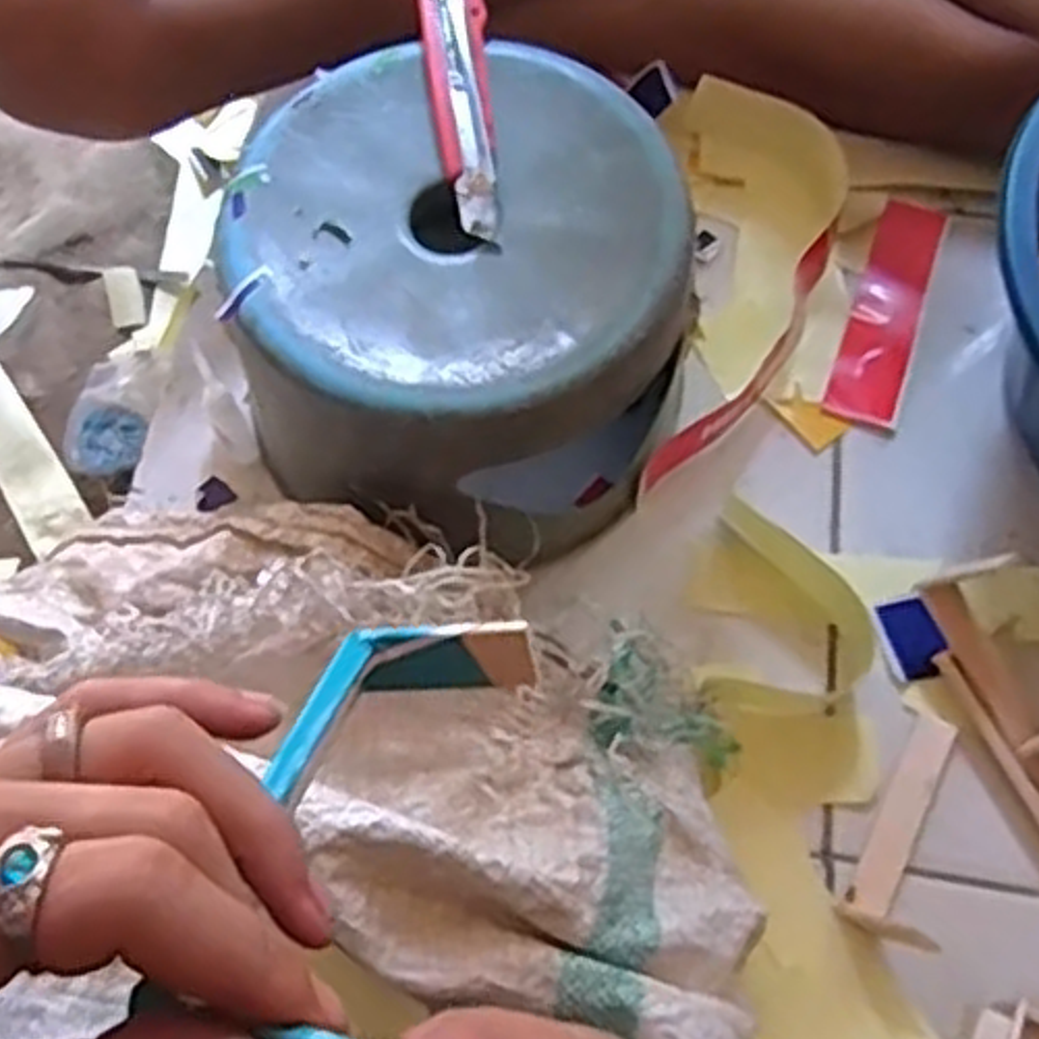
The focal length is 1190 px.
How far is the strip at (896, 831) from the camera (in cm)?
57.3
